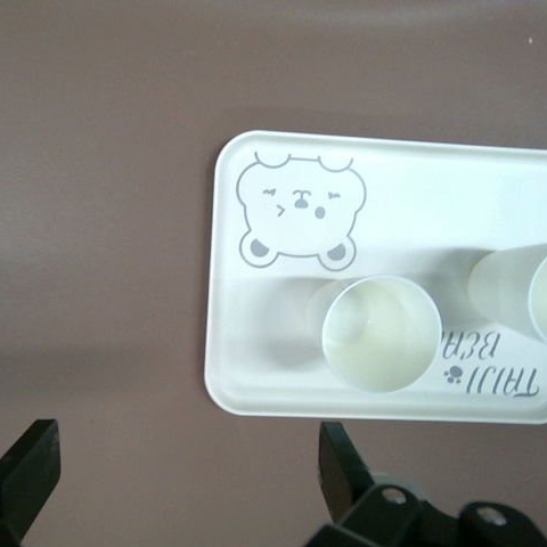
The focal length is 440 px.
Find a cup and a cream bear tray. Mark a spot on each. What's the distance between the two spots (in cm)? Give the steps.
Cup: at (376, 325), depth ~ 35.5 cm
Cream bear tray: at (312, 210), depth ~ 35.0 cm
Offset in the image plane ~ 10.6 cm
Depth offset = 35.5 - 35.0 = 0.5 cm
Distance = sqrt(offset in the image plane**2 + depth offset**2) = sqrt(10.6**2 + 0.5**2) = 10.6 cm
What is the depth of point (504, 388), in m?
0.37
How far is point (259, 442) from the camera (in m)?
0.36
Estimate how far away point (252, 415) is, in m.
0.36
